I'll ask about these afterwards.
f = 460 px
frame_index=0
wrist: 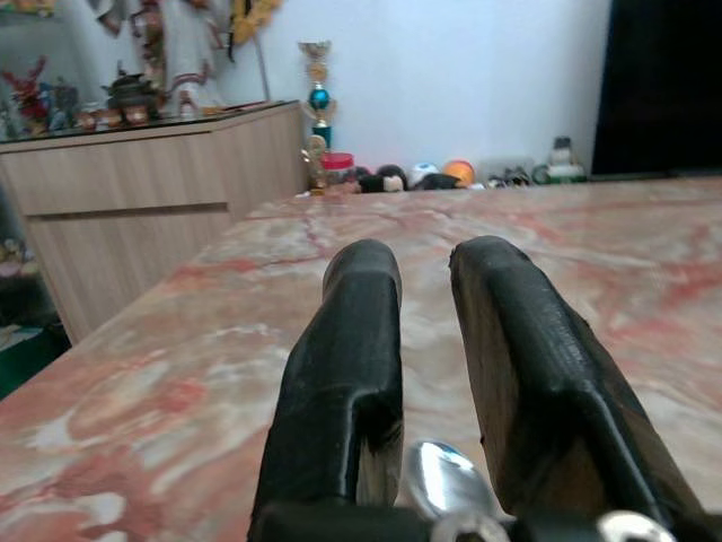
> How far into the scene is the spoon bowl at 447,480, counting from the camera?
243 millimeters
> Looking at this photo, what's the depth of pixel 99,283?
1125 millimeters
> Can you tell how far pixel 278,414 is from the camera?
69 millimeters
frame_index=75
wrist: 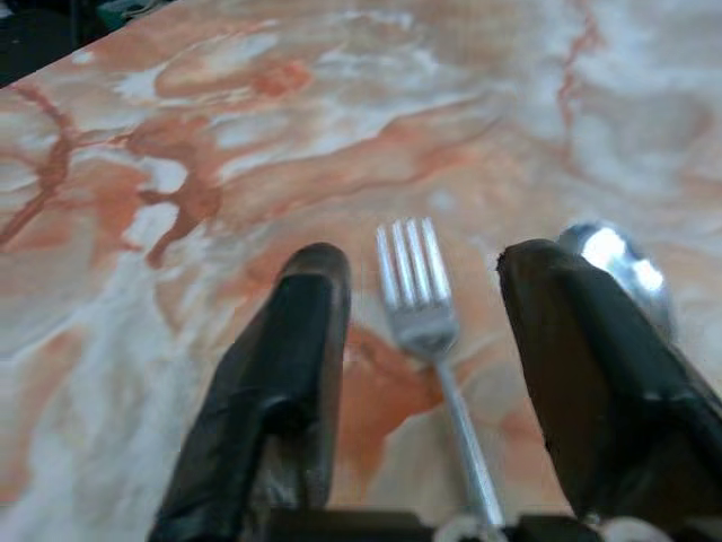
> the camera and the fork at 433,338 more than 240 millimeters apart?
no
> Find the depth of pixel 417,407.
147 millimeters
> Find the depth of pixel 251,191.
220 millimeters
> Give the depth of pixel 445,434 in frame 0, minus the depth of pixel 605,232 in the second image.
144 millimeters
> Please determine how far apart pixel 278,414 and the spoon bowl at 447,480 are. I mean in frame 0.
205 millimeters
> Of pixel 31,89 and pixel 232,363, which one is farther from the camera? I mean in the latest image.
pixel 31,89
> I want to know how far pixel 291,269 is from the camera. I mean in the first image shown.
591 millimeters
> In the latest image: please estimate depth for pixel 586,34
302 millimeters
